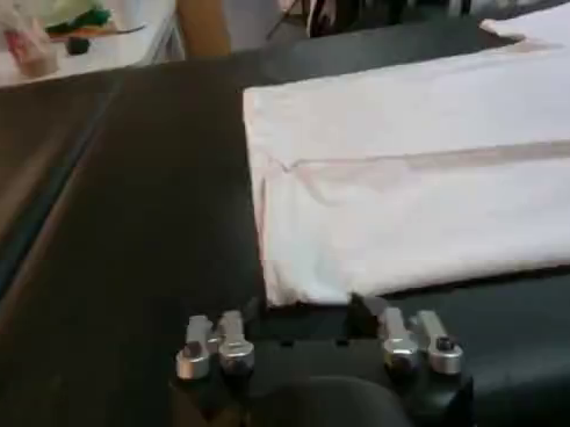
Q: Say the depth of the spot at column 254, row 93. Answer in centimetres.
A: Approx. 48.2 cm
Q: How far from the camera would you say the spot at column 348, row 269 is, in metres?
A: Approx. 0.242 m
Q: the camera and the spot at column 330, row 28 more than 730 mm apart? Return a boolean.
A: True
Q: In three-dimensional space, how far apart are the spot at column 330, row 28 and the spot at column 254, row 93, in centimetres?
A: Approx. 131.5 cm
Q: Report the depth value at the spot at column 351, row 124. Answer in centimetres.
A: Approx. 39.0 cm
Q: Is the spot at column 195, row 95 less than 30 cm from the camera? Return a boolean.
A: False
